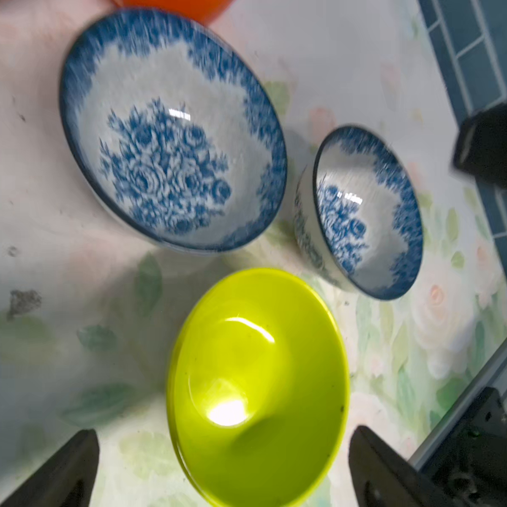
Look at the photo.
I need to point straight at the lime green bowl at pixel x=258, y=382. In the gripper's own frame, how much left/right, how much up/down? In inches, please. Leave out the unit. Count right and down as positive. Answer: [0.9, 2.2]
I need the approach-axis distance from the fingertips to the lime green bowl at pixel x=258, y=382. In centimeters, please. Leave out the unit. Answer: 7.2
